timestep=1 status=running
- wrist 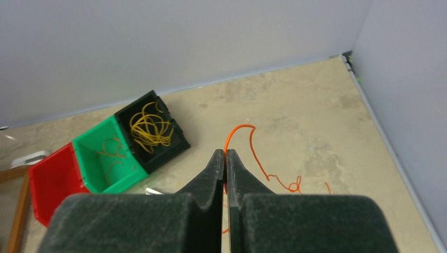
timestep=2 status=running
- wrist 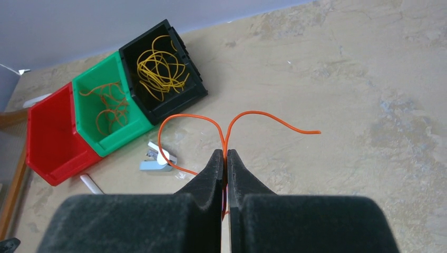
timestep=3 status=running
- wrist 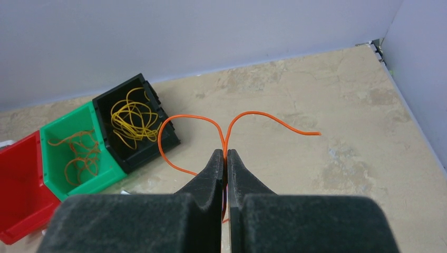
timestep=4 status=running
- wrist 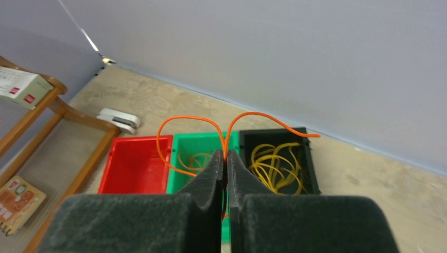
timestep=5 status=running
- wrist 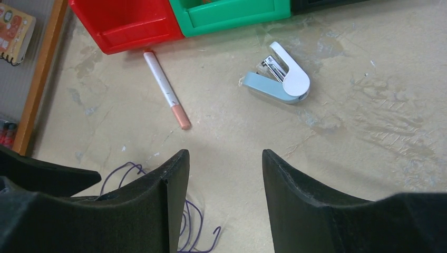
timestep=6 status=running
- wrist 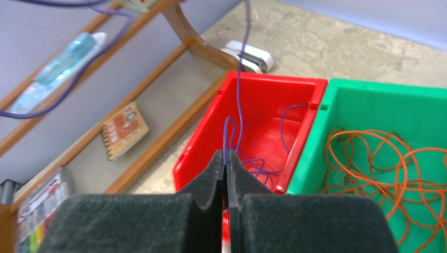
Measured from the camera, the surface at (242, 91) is 29.1 cm away.
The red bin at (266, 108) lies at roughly 30.4 cm from the camera.
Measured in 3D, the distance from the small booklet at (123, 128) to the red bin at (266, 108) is 25.9 cm.
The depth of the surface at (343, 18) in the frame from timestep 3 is 47.7 cm.
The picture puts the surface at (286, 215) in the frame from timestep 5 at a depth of 8.9 cm.
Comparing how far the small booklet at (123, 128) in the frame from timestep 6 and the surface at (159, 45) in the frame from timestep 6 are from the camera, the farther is the surface at (159, 45) in the frame from timestep 6.
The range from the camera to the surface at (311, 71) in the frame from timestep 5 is 24.6 cm.
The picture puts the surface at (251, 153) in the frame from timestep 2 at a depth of 37.9 cm.
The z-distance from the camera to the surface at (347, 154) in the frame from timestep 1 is 50.6 cm.
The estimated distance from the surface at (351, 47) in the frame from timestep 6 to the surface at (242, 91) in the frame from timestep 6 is 18.0 cm.
